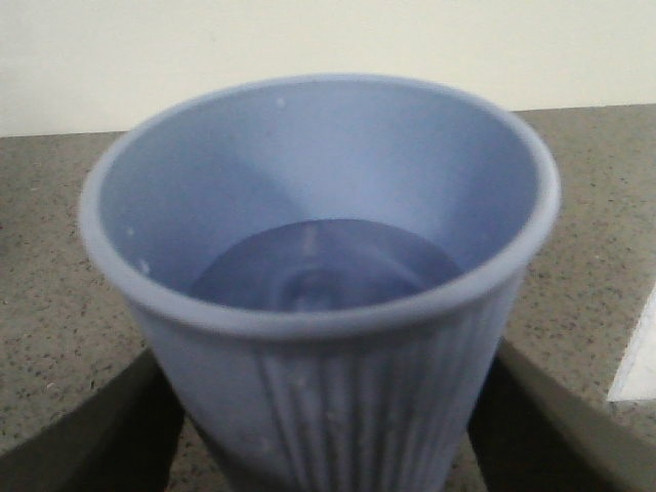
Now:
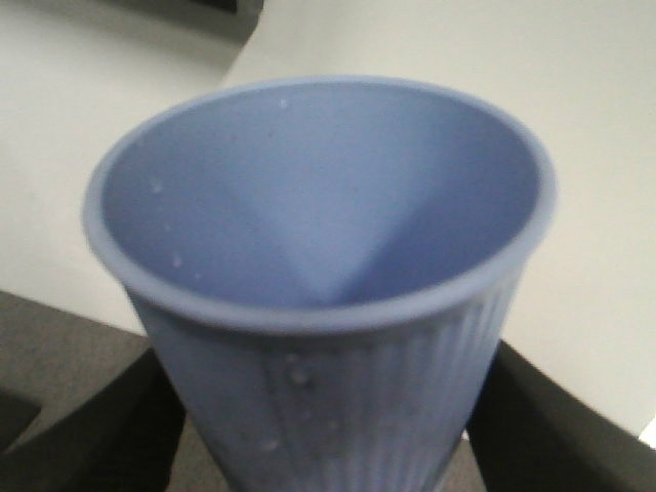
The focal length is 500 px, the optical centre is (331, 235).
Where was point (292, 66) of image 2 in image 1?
out of view
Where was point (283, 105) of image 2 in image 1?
moved
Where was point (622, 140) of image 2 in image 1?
out of view
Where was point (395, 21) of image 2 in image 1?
out of view
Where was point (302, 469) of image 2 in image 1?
moved
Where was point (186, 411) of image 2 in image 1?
on the gripper
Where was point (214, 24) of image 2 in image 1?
out of view
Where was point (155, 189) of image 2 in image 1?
moved
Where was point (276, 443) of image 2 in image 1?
moved
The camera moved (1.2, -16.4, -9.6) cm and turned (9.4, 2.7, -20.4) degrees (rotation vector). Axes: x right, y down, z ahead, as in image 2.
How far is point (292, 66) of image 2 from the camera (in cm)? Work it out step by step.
In image 1: out of view, so can't triangulate
Estimated depth ~ 36.5 cm
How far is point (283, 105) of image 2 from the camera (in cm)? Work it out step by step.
In image 1: it moved, so can't triangulate
Estimated depth ~ 12.1 cm
